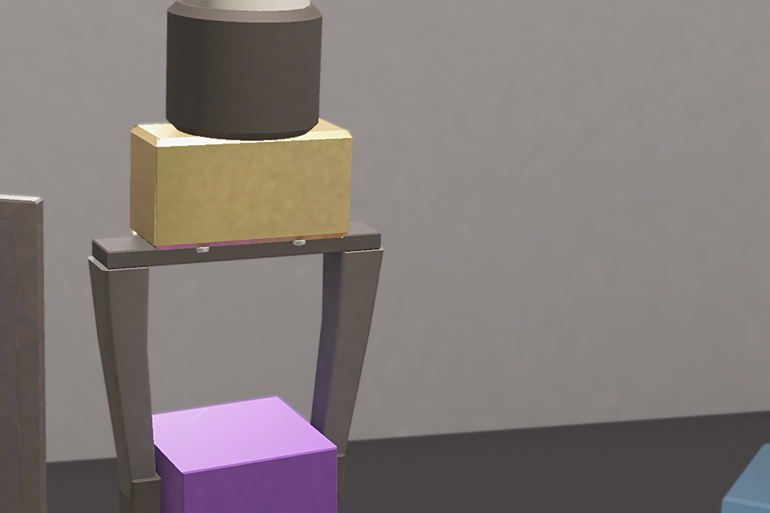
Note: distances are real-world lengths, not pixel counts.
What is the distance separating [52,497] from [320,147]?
11.534 feet

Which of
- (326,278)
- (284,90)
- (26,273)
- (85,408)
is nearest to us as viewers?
(284,90)

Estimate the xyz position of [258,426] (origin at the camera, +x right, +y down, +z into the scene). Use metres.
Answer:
(-0.044, 0.059, 0.635)

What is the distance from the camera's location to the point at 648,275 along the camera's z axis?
4.53m

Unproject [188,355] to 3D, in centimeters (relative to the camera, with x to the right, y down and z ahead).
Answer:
(-45.3, 22.8, 423.6)

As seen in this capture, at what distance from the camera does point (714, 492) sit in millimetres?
4167

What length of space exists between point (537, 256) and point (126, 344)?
12.666 ft

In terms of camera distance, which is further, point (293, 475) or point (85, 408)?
point (85, 408)

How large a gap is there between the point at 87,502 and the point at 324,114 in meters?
1.02

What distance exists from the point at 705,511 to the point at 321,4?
1.41m

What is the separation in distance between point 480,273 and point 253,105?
3831mm

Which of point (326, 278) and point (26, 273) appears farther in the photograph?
point (26, 273)

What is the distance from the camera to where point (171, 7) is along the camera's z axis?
0.59 metres

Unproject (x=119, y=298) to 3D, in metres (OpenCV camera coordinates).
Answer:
(-0.085, 0.014, 0.590)

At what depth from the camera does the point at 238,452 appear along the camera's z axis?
0.61 metres

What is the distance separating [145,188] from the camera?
1.937 feet

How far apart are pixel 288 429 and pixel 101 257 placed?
93mm

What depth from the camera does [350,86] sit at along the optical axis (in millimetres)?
4185

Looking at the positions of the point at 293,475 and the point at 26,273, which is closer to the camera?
the point at 293,475

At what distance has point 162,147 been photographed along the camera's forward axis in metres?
0.58

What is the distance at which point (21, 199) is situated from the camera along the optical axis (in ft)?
2.44

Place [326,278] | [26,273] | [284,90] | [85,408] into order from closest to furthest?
[284,90], [326,278], [26,273], [85,408]

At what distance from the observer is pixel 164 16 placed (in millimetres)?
4021
